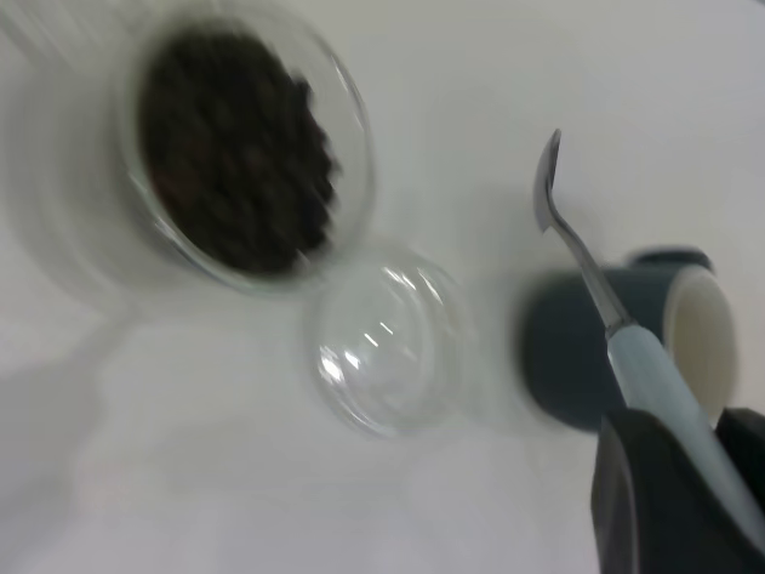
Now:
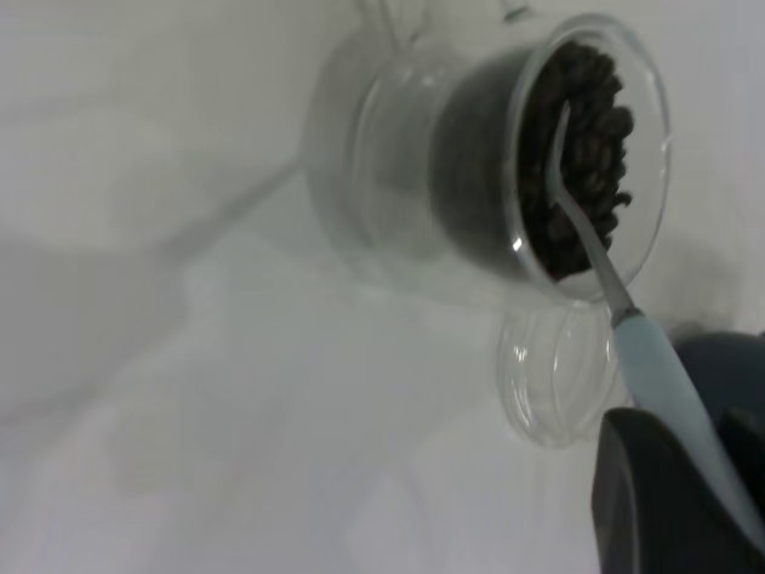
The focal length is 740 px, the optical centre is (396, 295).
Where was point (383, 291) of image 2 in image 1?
[152, 320]
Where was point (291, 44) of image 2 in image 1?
out of view
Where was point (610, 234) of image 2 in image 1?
[329, 208]
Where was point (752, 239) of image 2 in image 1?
[604, 166]
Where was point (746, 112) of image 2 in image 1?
[558, 45]
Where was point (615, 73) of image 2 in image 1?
[275, 51]
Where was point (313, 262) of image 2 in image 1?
[52, 312]
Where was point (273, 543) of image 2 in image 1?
out of view
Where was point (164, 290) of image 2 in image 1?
out of view
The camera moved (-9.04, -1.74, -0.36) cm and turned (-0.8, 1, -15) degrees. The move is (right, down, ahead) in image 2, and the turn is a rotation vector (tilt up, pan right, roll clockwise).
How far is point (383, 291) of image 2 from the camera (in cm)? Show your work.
Match in image 1: (152, 320)
Lens distortion: small
Corrected for the turn = (152, 320) rotated by (0.8, -1, 15) degrees = (141, 244)
Shift in x = 141 - 383 = -242 px
Pixels from centre = 141 - 396 = -255 px
Depth = (focal length * move right - pixels from centre * move ahead) / shift = (740 * (-9.04) - (-255) * (-0.36)) / (-242) = (-6689.6 - 91.8) / (-242) = -6781.4 / (-242) = 28.0 cm
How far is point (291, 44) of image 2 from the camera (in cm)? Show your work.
Match in image 1: out of view, so can't triangulate
Depth ~ 24.6 cm
